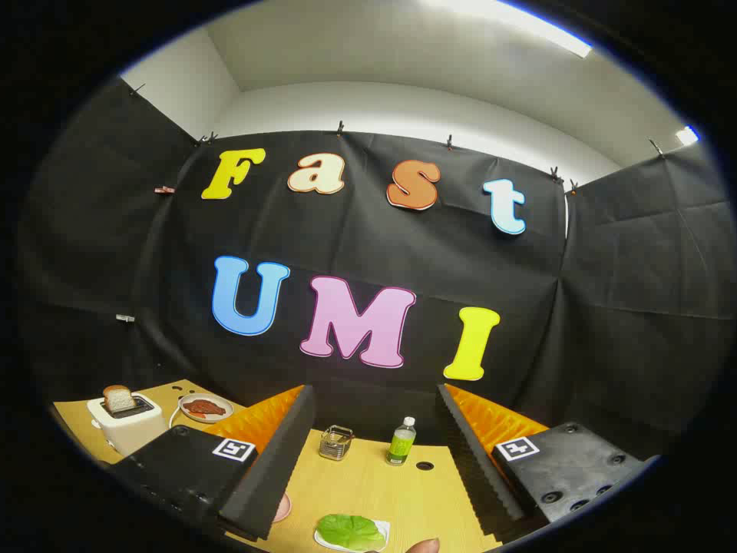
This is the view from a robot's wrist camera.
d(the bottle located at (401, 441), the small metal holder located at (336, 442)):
18 cm
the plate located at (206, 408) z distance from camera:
61 cm
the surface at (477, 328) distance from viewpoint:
78 cm
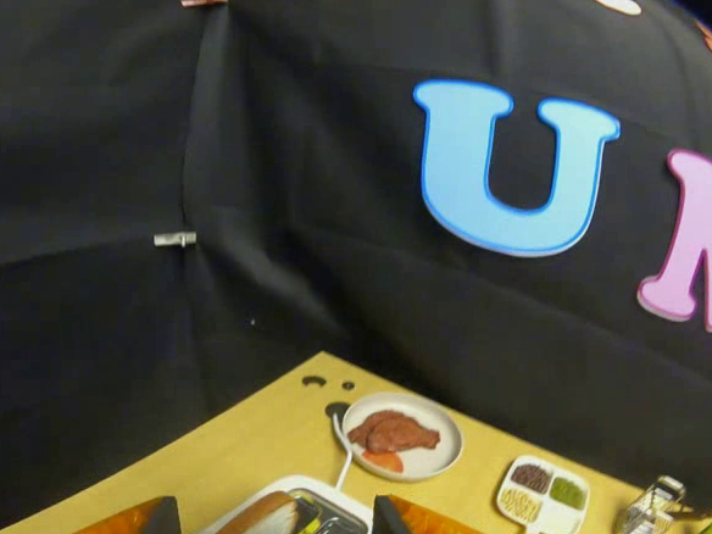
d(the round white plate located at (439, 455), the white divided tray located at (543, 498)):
19 cm
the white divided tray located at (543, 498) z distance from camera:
46 cm
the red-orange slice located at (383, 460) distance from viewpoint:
52 cm
